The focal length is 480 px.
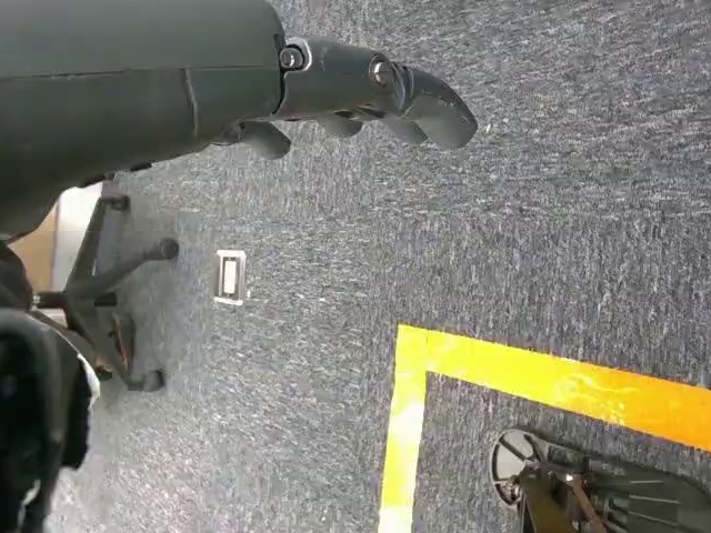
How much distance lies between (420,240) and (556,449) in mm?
256

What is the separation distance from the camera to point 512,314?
0.483 m

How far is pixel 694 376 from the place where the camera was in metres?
0.388

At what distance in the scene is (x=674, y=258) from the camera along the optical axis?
1.312 ft

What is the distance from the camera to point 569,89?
458 millimetres

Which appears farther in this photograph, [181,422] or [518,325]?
[181,422]

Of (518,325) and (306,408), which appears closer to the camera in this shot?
(518,325)

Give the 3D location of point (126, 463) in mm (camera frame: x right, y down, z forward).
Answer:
(-455, 391, 930)

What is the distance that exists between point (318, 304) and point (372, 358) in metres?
0.110

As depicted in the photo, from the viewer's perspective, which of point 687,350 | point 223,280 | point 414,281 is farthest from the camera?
point 223,280

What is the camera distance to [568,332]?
44.9cm

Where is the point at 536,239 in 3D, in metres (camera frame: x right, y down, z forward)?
(0.178, -0.027, 0.471)

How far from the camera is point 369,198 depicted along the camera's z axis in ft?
1.973

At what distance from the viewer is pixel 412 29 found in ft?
1.868

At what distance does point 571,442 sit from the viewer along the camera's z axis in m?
0.447

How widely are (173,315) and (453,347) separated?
21.30 inches

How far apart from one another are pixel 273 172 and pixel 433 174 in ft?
0.890

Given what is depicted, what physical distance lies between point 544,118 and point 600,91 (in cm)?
5.2

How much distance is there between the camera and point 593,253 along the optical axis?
43.8cm

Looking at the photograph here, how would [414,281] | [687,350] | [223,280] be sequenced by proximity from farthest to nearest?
[223,280] → [414,281] → [687,350]

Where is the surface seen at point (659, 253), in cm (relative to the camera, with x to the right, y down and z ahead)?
(26.0, -1.1, 40.7)

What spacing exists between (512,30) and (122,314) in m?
0.853

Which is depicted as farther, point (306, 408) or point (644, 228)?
point (306, 408)
